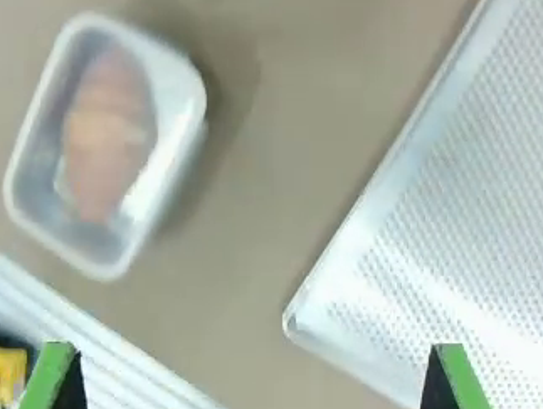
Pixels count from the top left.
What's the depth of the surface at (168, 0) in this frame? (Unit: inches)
18.4 inches.
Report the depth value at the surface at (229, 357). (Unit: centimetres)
52.8 centimetres.
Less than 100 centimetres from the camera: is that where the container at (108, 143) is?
Yes.
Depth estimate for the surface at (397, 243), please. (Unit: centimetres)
46.3 centimetres.
